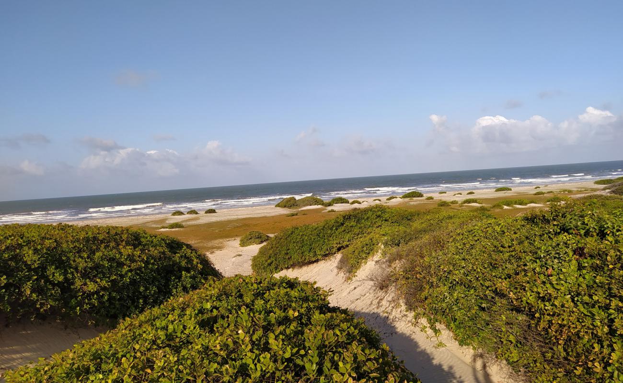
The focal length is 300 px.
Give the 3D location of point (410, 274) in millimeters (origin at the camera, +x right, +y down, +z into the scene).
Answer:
(2433, 2033, 7406)

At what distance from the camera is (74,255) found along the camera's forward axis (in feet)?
20.7

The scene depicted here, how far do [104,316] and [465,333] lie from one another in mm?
7054

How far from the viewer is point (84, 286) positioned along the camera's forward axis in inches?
235

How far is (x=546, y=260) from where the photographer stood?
15.2ft

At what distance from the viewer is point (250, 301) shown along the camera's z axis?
3854mm

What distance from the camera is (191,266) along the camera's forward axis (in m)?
7.75

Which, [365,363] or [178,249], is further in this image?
[178,249]

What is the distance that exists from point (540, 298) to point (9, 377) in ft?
22.0

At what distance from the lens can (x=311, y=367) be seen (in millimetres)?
2521

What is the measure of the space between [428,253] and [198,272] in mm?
5829

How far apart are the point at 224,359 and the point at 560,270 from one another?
4712mm

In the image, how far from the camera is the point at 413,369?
5531 mm

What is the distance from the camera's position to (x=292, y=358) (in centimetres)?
282

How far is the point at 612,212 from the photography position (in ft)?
15.5

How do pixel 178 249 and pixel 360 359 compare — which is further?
pixel 178 249

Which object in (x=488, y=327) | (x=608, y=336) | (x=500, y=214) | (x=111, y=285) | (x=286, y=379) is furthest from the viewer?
(x=500, y=214)

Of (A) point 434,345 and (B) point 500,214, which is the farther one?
(B) point 500,214

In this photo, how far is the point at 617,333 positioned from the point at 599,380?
598mm

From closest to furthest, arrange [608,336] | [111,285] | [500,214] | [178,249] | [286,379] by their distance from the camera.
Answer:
[286,379] → [608,336] → [111,285] → [178,249] → [500,214]

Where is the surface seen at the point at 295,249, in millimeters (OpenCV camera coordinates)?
(-728, 2639, 13648)

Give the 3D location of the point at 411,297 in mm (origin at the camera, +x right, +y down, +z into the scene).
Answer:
(2352, 2475, 7055)

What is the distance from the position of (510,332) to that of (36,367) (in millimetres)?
6220
